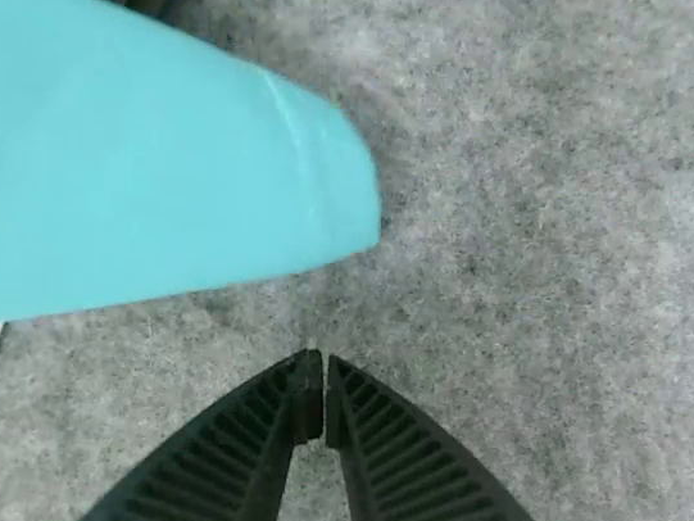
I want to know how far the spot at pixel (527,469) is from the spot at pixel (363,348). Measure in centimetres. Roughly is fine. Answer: Approx. 5 centimetres.
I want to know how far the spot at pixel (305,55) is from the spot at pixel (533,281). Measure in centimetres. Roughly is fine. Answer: Approx. 8 centimetres.
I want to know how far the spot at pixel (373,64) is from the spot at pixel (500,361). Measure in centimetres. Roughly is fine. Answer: Approx. 8 centimetres.
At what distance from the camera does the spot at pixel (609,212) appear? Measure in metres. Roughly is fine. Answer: Approx. 0.14 metres.
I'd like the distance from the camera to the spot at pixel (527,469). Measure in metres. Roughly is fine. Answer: Approx. 0.13 metres.
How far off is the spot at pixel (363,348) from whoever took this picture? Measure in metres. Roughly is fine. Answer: Approx. 0.14 metres.
